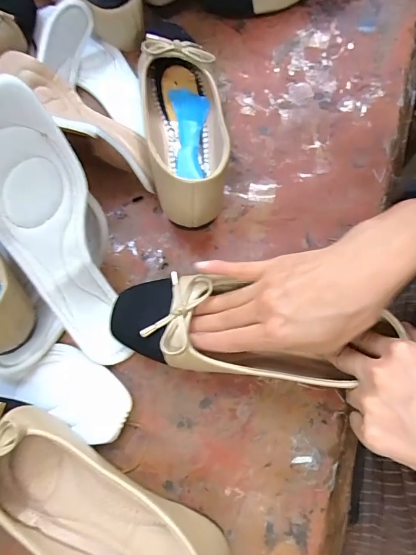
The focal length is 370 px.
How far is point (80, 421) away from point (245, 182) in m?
0.277

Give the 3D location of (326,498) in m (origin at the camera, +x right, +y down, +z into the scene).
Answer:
(0.095, 0.177, 0.299)

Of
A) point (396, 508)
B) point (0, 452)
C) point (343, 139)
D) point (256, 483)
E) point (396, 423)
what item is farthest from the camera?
point (343, 139)

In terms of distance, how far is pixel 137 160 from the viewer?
0.353 metres

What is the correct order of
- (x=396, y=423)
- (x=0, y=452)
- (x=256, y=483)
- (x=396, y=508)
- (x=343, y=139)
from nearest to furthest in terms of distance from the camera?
(x=396, y=423), (x=0, y=452), (x=256, y=483), (x=396, y=508), (x=343, y=139)

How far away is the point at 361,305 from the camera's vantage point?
251 mm

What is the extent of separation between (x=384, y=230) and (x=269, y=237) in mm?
128

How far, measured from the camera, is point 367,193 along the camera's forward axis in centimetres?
38.6

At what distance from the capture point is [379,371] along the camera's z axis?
24.5 cm

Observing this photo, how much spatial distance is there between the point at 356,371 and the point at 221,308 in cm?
11.5

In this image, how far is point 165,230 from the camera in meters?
0.379

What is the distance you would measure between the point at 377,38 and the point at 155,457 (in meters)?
0.519

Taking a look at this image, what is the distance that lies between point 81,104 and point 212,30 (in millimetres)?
196

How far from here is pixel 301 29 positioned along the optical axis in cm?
45.7

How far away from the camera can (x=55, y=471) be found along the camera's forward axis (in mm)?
300

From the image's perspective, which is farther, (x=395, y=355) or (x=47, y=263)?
(x=47, y=263)

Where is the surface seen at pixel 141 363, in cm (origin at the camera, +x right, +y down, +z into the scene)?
(-6.0, 7.7, 33.5)

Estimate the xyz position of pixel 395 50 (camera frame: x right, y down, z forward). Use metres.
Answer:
(0.221, -0.268, 0.442)

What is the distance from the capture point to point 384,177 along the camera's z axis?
0.391 metres

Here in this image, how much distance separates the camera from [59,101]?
0.402m

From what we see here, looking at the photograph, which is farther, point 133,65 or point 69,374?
point 133,65

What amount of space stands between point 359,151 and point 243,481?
34.4 centimetres
